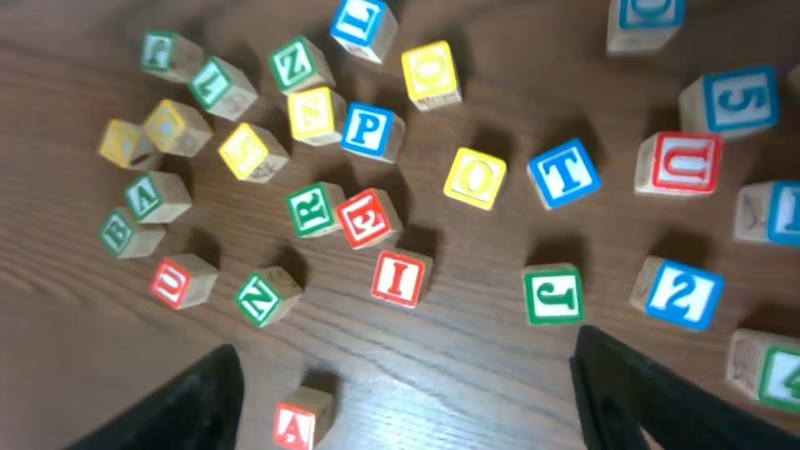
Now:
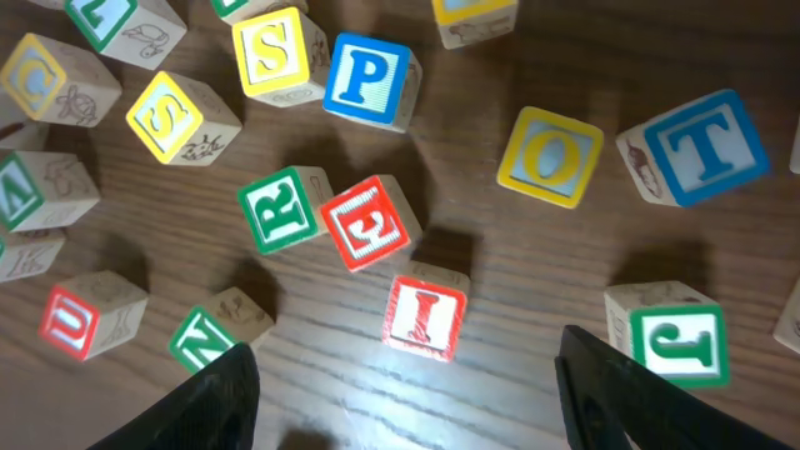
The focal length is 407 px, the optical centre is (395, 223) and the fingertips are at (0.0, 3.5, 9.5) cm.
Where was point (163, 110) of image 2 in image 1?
[243, 147]
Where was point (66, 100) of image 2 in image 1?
[182, 140]
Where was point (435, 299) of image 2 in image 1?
[405, 266]
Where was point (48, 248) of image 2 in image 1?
[154, 237]
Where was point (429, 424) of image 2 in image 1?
[406, 365]
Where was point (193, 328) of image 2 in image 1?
[251, 286]
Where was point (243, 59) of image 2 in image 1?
[293, 116]
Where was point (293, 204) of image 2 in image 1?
[319, 206]
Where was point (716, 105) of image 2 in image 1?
[570, 147]
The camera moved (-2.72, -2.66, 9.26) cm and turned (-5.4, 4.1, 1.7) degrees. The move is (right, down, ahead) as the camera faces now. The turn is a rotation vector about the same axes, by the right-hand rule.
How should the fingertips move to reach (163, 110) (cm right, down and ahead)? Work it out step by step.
In image 1: (243, 147)
Lens distortion: small
Corrected for the turn = (243, 147) rotated by (5.4, -4.1, -1.7) degrees = (202, 109)
Disparity in x = 202 - 163 = 39 px
Pixels from centre = 202 - 395 = -193 px
Depth = (focal length · move right - pixels from centre · move ahead) / disparity = (407 · (-2.72) - (-193) · 9.26) / 39 = (-1107.04 - (-1787.18)) / 39 = 680.14 / 39 = 17.4 cm
Right of the camera ≈ -10.1 cm
Down from the camera ≈ -4.9 cm
From the fingertips = (right, down, depth) - fingertips = (-10.1, -4.9, 17.4) - (0.0, 3.5, 9.5) = (-10.1, -8.4, 7.9) cm
Between the fingers? no
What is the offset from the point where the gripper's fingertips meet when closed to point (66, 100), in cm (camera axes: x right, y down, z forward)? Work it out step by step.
In image 1: (182, 140)
Lens distortion: small
Corrected for the turn = (182, 140) rotated by (5.4, -4.1, -1.7) degrees = (134, 102)
Disparity in x = 134 - 66 = 68 px
Pixels from centre = 134 - 395 = -261 px
Depth = (focal length · move right - pixels from centre · move ahead) / disparity = (407 · (-2.72) - (-261) · 9.26) / 68 = (-1107.04 - (-2416.86)) / 68 = 1309.82 / 68 = 19.3 cm
Right of the camera ≈ -15.8 cm
Down from the camera ≈ -5.9 cm
From the fingertips = (right, down, depth) - fingertips = (-15.8, -5.9, 19.3) - (0.0, 3.5, 9.5) = (-15.8, -9.4, 9.8) cm
Between the fingers? no
